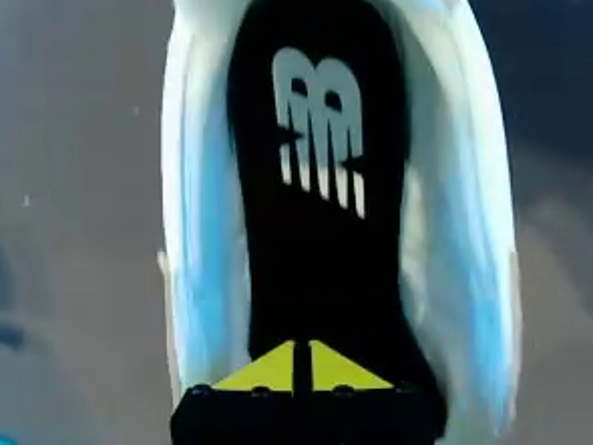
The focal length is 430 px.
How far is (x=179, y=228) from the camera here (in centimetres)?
10.8

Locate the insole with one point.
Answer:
(312, 234)

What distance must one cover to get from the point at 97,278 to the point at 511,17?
24.9cm

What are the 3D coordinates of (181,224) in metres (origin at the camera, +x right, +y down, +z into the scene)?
(-0.030, 0.001, 0.108)

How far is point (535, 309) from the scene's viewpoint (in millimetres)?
183

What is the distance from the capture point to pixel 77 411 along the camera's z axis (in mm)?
273

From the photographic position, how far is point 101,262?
221 mm

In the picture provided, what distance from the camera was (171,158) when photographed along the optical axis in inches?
4.08

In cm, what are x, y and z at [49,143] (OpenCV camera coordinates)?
(-13.8, -4.1, 20.6)

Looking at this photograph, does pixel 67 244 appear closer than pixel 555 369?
No

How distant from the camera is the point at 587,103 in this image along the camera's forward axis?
15.0 centimetres

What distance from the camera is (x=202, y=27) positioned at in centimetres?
8.5

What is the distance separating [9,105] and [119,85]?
87 mm

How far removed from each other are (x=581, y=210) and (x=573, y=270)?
30mm

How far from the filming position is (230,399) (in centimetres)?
8.3

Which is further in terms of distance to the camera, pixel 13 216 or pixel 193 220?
pixel 13 216

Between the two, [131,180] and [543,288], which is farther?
[131,180]

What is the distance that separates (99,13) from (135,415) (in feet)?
0.821
